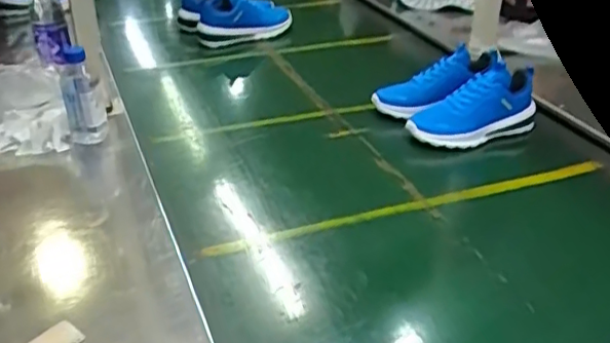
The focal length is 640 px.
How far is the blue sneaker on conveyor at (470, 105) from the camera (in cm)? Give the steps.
Edge pixels: (418, 140), (532, 67)
Real size ~ 24.1 cm
Apparent size = sqrt((532 - 418)**2 + (140 - 67)**2) = 135 px
Depth = focal length * real size / apparent size = 640 * 24.1 / 135 = 114.3 cm
